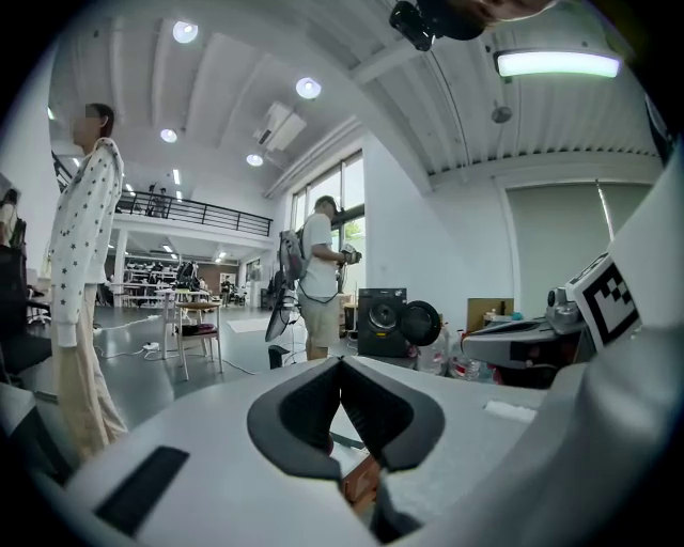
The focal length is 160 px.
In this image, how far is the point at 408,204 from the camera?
2.443 meters

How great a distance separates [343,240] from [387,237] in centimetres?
135.2

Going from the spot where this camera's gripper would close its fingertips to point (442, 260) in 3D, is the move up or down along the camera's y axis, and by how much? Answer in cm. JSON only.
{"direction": "up", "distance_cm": 27.6}

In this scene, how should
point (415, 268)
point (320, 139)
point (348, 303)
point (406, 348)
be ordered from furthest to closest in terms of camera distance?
1. point (320, 139)
2. point (348, 303)
3. point (415, 268)
4. point (406, 348)

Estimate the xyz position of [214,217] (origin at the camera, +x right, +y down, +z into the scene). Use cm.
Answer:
(-424.7, -194.9, 443.2)

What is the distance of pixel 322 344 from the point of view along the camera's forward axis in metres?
1.143

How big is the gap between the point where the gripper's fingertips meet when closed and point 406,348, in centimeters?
201.3

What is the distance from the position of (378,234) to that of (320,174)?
126.69 inches

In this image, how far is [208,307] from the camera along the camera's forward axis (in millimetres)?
1155

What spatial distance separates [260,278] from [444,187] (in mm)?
5692

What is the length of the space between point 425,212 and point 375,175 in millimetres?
1327

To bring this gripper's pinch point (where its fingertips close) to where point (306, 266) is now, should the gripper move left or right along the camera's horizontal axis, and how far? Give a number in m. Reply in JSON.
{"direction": "left", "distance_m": 0.262}

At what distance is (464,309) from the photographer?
187.6 centimetres

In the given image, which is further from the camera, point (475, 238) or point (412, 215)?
point (412, 215)

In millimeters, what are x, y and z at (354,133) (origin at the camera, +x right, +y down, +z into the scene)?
(319, -3556, 3258)

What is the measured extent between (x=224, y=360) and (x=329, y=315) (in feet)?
4.554

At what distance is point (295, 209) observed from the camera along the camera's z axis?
5.372m

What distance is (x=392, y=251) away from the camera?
2637 mm

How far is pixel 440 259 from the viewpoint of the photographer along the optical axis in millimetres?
2128

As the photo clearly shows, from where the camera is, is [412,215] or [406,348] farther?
[412,215]

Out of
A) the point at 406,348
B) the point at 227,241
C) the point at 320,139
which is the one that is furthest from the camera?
the point at 227,241

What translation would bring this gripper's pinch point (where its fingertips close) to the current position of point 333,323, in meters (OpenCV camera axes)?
(-0.063, 0.299, 1.056)

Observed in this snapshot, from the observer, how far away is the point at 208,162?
398.7cm

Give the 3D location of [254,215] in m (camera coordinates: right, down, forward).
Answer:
(-3.197, -2.233, 5.375)

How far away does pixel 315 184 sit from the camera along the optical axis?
184.69 inches

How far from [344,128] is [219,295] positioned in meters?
6.754

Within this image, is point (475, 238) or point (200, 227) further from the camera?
point (200, 227)
